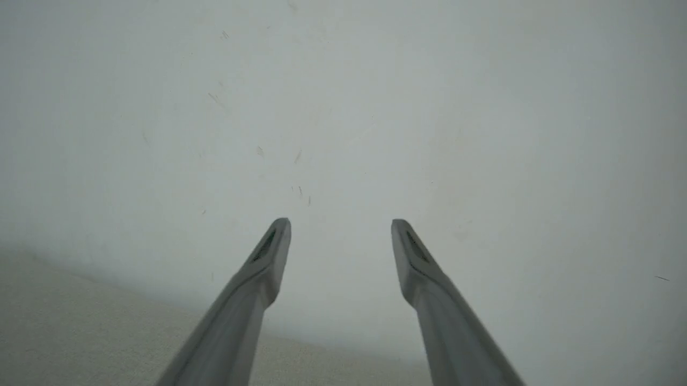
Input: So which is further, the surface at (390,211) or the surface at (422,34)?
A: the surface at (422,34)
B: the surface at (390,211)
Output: B
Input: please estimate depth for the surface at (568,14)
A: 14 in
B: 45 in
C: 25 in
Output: A
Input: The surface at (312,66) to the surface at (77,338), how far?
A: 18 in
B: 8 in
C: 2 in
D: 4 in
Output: A
